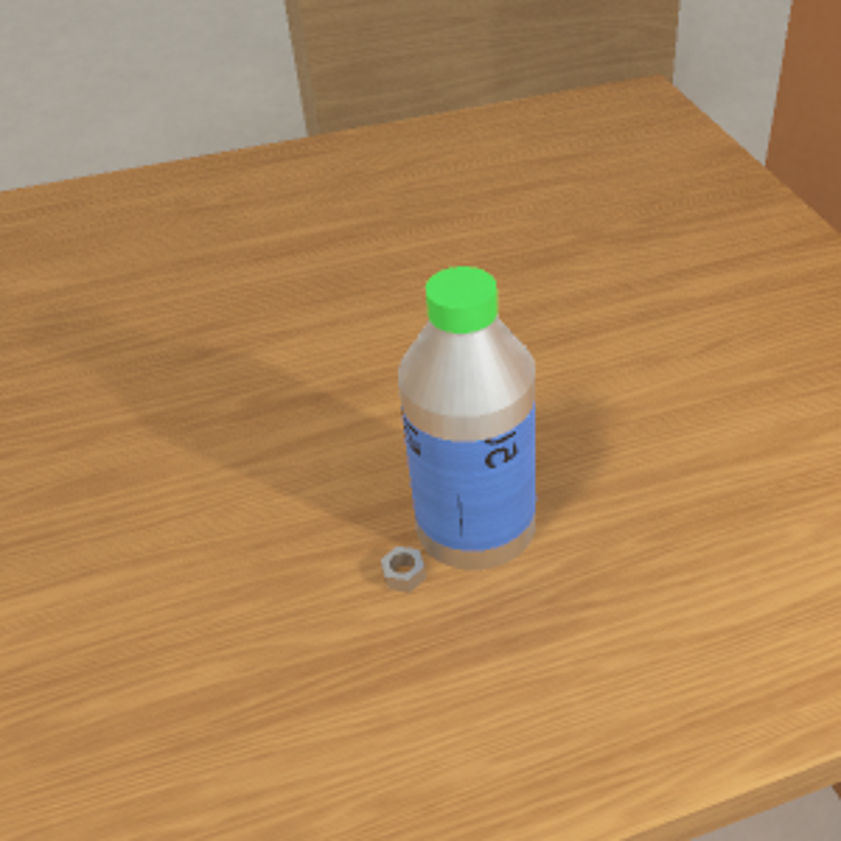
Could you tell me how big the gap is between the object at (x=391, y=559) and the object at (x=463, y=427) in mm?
6 mm

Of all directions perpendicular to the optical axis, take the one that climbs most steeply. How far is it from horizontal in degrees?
47 deg

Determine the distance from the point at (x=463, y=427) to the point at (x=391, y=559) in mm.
96 mm

